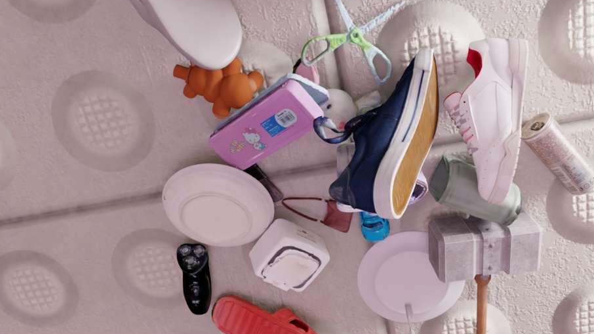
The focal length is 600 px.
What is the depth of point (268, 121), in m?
0.831
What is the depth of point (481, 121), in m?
0.811
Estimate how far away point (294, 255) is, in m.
0.945
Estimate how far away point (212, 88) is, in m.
0.868
